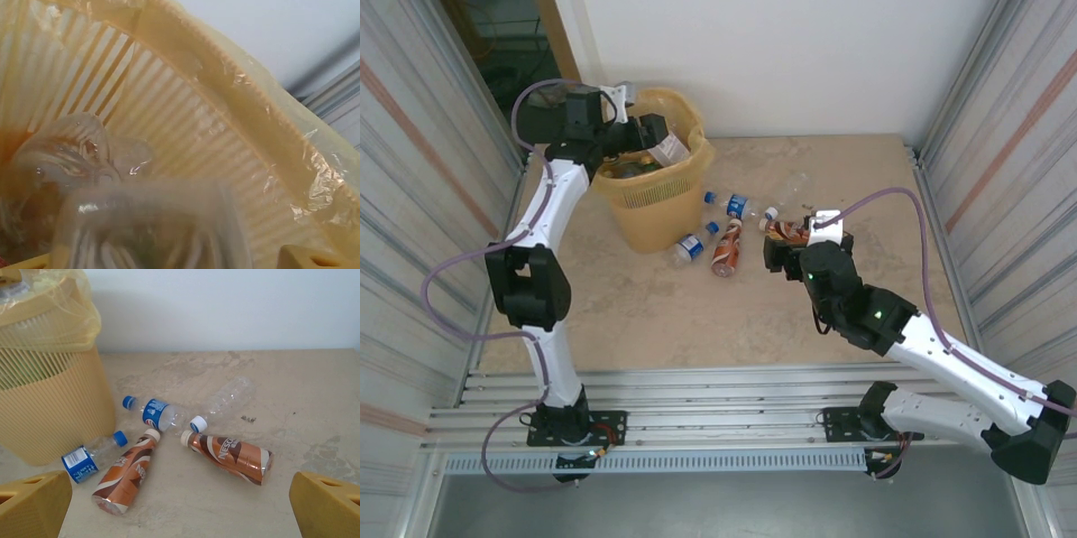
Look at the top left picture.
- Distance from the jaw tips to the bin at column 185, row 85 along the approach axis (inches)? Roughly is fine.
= 3
